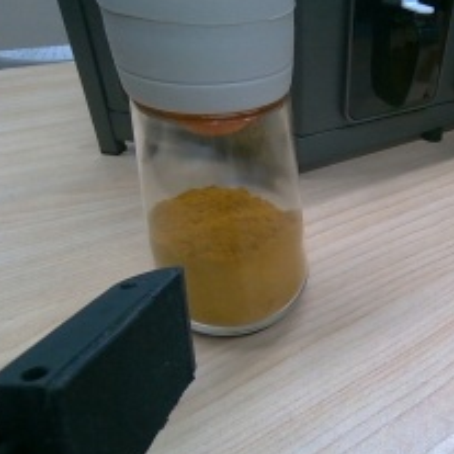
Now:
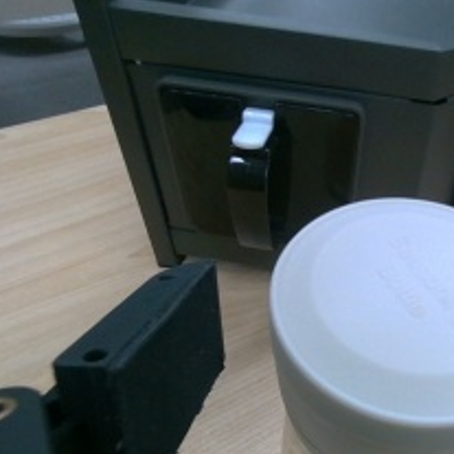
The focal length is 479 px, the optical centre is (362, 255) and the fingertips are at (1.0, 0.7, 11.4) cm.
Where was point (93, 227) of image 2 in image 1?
[50, 129]
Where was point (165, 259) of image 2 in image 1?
[107, 146]
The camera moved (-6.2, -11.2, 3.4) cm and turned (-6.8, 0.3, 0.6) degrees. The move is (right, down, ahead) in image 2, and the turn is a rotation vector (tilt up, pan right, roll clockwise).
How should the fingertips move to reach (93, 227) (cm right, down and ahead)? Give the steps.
In image 1: (50, 129)
Lens distortion: small
Without the rotation = (50, 129) rotated by (6.8, -0.3, -0.6) degrees = (32, 69)
Shift in y = 69 − 227 = -158 px
Pixels from centre = 69 − 255 = -186 px
Depth = (focal length × move down − pixels from centre × move ahead) / shift = (479 × (-11.2) − (-186) × 3.4) / (-158) = (-5364.8 − (-632.4)) / (-158) = -4732.4 / (-158) = 30.0 cm
Right of the camera ≈ -17.1 cm
Down from the camera ≈ -1.8 cm
Offset = (right, down, depth) − fingertips = (-17.1, -1.8, 30.0) − (1.0, 0.7, 11.4) = (-18.1, -2.5, 18.6) cm
Would the fingertips close on that exact spot? no
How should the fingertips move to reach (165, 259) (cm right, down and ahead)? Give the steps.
In image 1: (107, 146)
Lens distortion: small
Without the rotation = (107, 146) rotated by (6.8, -0.3, -0.6) degrees = (93, 87)
Shift in y = 87 − 259 = -172 px
Pixels from centre = 87 − 255 = -168 px
Depth = (focal length × move down − pixels from centre × move ahead) / shift = (479 × (-11.2) − (-168) × 3.4) / (-172) = (-5364.8 − (-571.2)) / (-172) = -4793.6 / (-172) = 27.9 cm
Right of the camera = (x − centre x) × depth / focal length = (165 − 362) × 27.9 / 479 = -11.5 cm
Down from the camera = (y − centre y) × depth / focal length = (259 − 255) × 27.9 / 479 = 0.2 cm
Offset = (right, down, depth) − fingertips = (-11.5, 0.2, 27.9) − (1.0, 0.7, 11.4) = (-12.5, -0.5, 16.5) cm
Would the fingertips close on that exact spot? no
